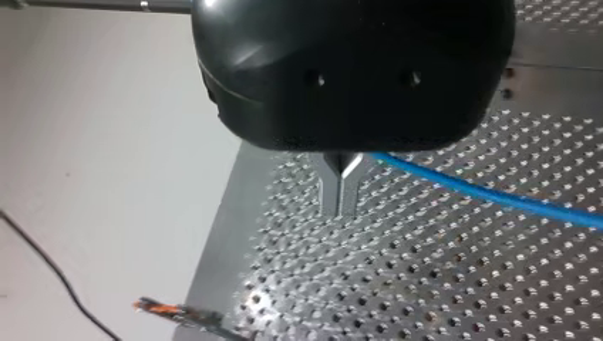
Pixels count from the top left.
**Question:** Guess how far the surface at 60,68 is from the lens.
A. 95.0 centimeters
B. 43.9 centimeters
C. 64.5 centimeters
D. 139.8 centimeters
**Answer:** C

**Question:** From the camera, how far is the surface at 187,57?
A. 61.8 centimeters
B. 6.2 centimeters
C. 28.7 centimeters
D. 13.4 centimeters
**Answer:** A

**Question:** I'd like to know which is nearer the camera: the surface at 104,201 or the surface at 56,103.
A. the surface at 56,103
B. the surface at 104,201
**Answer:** B

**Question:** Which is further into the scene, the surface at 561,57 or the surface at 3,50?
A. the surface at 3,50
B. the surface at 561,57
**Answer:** A

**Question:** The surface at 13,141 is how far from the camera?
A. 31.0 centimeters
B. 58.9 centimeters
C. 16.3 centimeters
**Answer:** B

